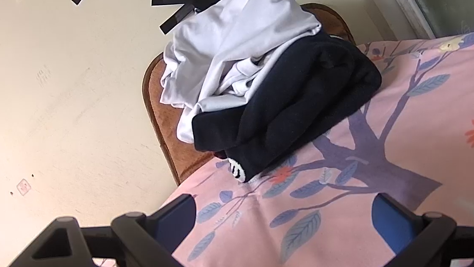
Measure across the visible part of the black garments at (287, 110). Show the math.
Physical span ~ 7.9 cm
Opposite edges: (264, 79), (310, 141)
Span in the image = sqrt((310 - 264)**2 + (141 - 79)**2) = 77 px
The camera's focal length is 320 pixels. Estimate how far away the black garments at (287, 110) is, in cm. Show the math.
Distance = focal length * physical span / span in the image = 320 * 7.9 / 77 = 32.8 cm
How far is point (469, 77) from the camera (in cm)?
22.8
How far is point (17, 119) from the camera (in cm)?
44.3
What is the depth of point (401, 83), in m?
0.30
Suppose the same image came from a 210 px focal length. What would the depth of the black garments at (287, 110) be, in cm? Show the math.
Distance = focal length * physical span / span in the image = 210 * 7.9 / 77 = 21.5 cm
